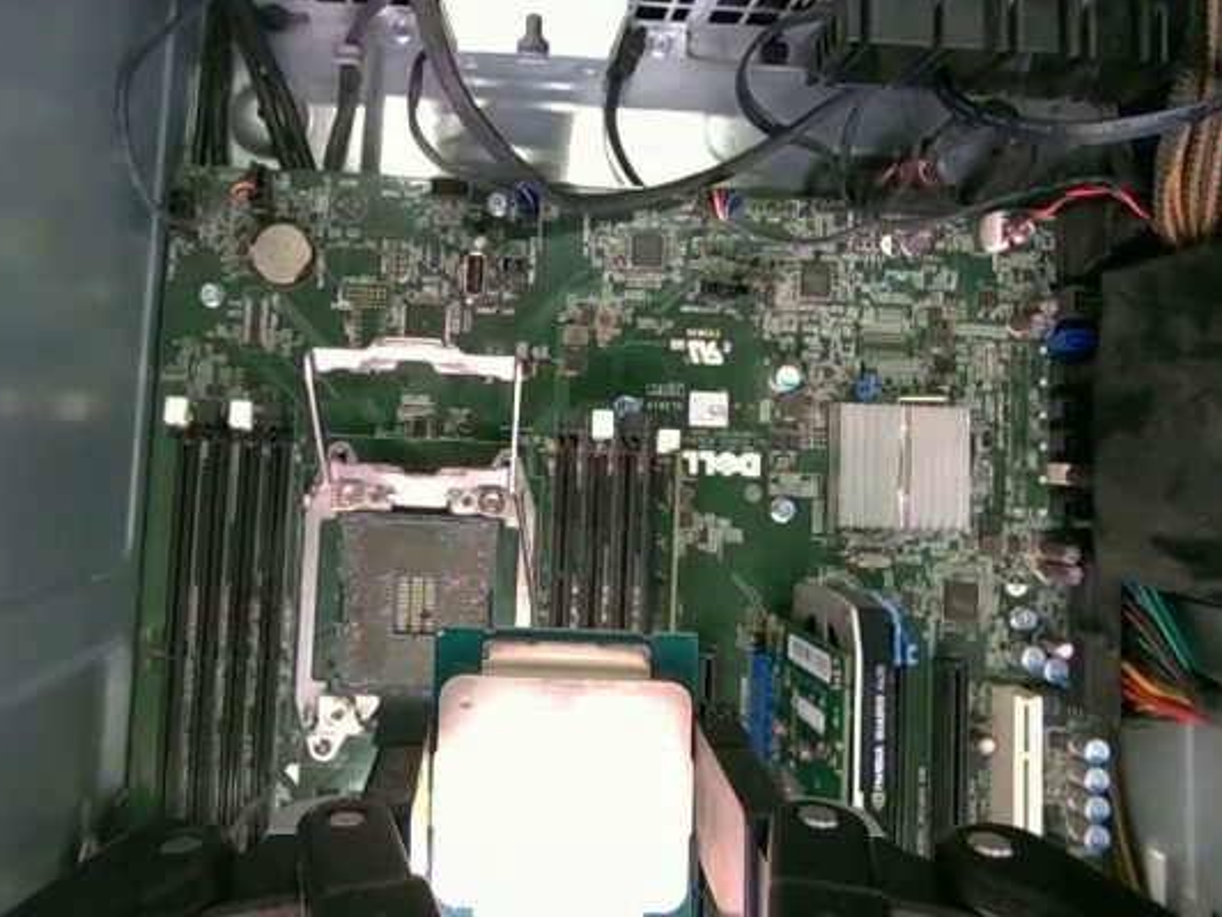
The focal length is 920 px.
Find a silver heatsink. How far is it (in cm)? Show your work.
Pixel: (899, 463)
Edge pixels: (832, 467), (970, 467)
Apparent span = 970 − 832 = 138 px
Physical span ≈ 4.5 cm
Depth = focal length × physical span ÷ apparent span = 920 × 4.5 ÷ 138 = 30.0 cm
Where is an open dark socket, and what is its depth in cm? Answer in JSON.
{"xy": [405, 596], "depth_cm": 29.7}
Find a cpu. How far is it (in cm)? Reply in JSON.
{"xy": [561, 777], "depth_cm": 14.8}
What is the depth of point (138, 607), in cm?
29.8
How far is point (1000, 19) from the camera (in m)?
0.241
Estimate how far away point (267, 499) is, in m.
0.298
